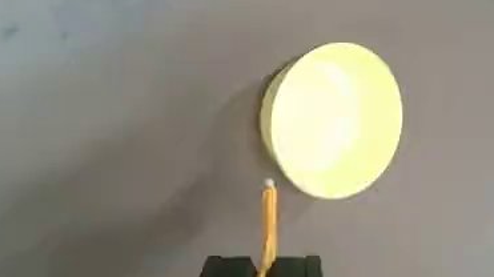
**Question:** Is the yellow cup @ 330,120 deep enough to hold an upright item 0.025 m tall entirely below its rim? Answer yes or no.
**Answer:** Yes

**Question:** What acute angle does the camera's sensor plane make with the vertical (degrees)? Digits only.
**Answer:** 66

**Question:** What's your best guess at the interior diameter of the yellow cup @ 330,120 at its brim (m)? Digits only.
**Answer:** 0.111

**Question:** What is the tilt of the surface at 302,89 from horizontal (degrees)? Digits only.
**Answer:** 4

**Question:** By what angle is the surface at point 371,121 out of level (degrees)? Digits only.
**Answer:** 68

